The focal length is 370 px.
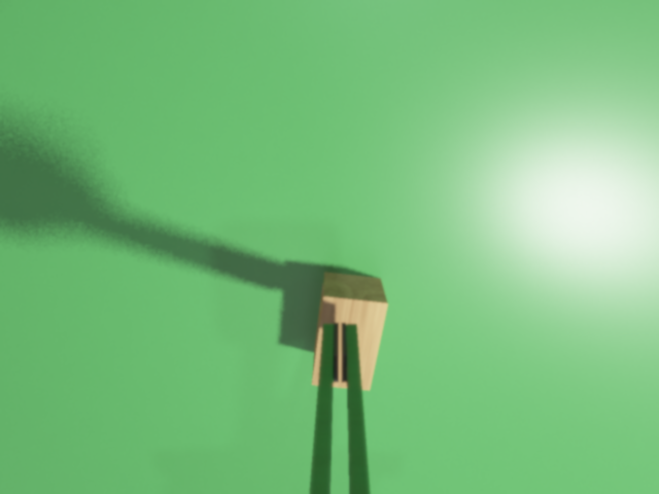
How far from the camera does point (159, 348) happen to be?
0.143m

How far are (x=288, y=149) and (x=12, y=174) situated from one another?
89 millimetres

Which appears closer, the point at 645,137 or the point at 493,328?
the point at 645,137

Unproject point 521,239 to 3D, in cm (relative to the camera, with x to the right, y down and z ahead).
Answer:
(6.5, -0.3, 12.5)

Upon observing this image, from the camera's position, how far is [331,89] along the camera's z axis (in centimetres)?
10.7

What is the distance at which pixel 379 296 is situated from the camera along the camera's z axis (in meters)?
0.118

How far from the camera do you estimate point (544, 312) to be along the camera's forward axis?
0.136 m

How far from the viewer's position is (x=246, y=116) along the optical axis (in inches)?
4.33

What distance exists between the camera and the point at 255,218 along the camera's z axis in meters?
0.122

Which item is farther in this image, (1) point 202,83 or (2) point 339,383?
(2) point 339,383

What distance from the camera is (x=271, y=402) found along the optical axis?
0.502 feet

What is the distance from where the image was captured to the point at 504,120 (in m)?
0.110

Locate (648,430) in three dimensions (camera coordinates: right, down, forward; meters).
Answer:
(0.138, 0.080, 0.159)

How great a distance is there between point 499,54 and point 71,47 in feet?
0.397

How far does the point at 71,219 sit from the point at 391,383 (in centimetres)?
13.2

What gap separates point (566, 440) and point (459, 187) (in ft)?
0.423

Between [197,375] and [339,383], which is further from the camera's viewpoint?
[197,375]
